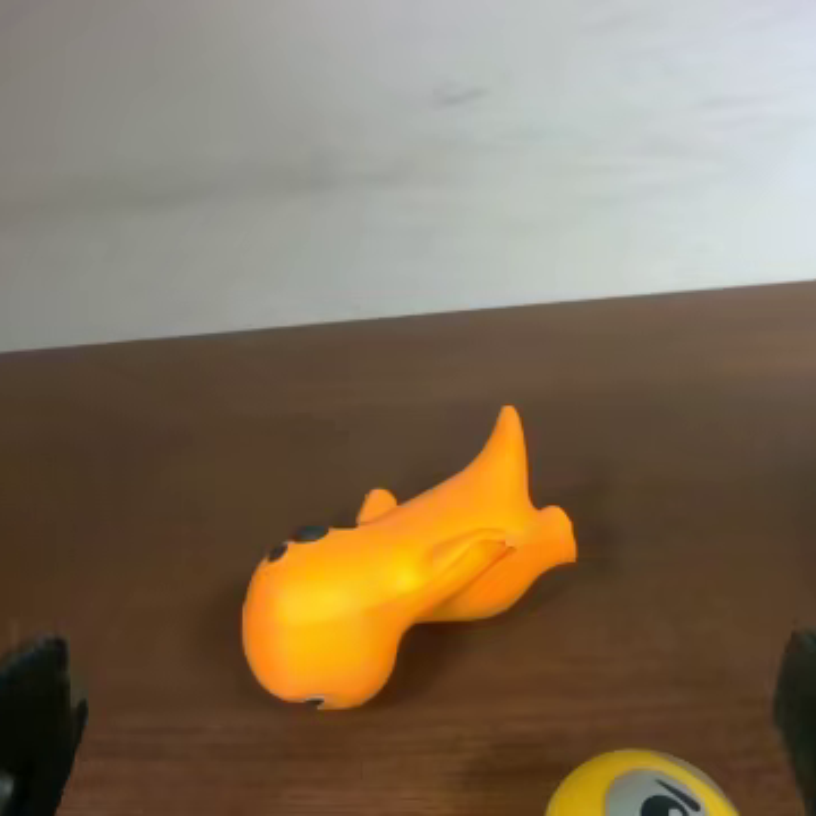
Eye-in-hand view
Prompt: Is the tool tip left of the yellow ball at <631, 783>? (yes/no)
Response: Yes.

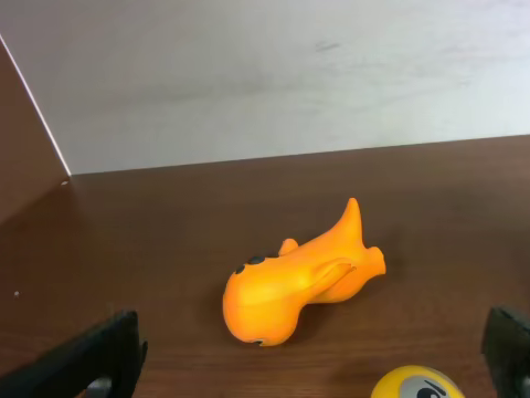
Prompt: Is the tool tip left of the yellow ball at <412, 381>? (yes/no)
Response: Yes.

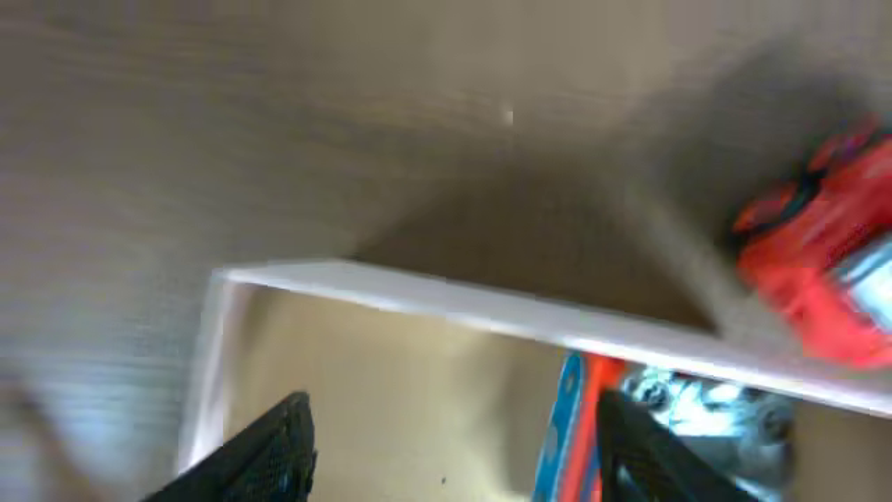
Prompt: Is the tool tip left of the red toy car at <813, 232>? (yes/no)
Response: Yes.

